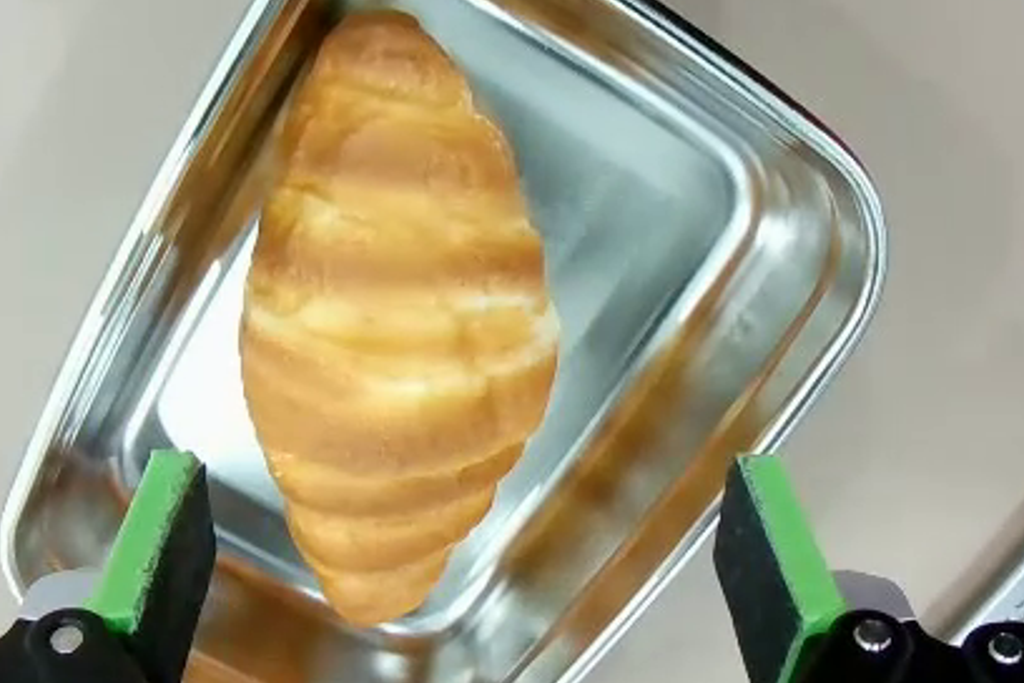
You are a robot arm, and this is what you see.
Comparing how far the steel tray and the croissant are from the camera, the farther is the steel tray.
Measured across, the croissant comes to 65 mm.
